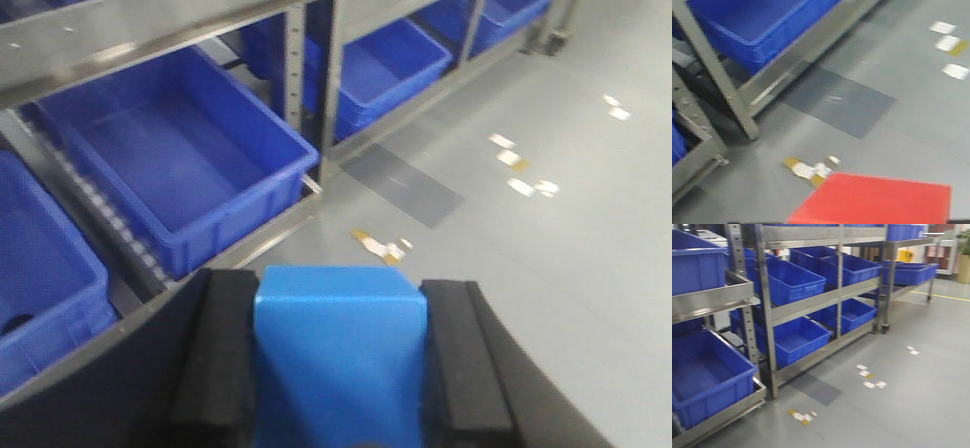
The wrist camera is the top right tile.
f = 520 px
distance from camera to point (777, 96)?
1.52 metres
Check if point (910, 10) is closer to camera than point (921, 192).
no
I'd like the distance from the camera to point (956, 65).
1.57 metres
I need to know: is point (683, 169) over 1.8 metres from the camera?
no
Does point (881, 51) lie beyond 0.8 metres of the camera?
yes
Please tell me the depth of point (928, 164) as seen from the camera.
1.38 metres
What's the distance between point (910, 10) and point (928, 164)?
0.65 metres
